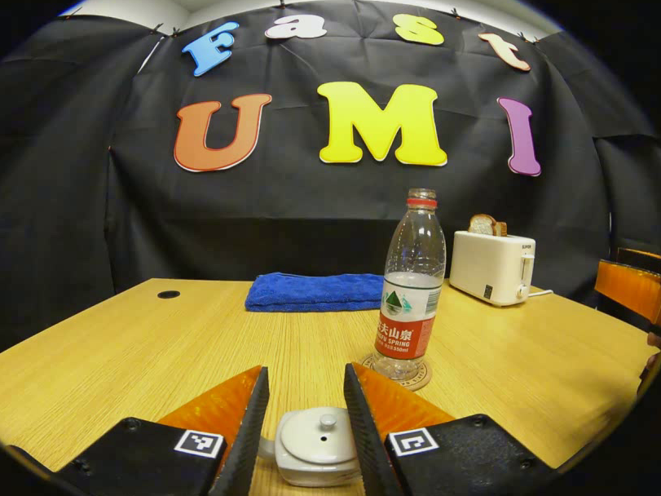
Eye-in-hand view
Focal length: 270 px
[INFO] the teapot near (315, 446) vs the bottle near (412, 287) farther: bottle
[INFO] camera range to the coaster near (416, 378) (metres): 0.25
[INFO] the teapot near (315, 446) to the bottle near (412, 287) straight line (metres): 0.18
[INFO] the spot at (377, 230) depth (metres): 0.64
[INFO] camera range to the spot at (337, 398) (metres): 0.22
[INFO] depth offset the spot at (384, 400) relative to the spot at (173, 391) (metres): -0.10
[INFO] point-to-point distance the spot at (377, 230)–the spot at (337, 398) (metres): 0.49
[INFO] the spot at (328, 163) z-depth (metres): 0.64
